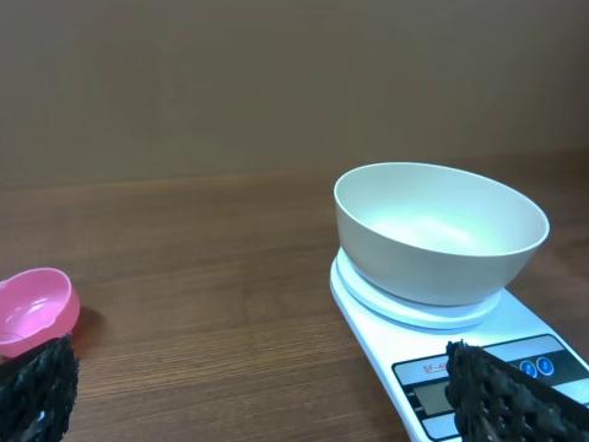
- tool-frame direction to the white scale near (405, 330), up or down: down
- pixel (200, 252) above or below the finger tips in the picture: above
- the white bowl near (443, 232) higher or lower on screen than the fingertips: higher
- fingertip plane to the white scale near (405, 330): 17 centimeters
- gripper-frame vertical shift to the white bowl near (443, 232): down: 11 centimeters
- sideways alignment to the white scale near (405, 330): right: 11 centimeters
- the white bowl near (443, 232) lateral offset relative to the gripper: right: 17 centimeters
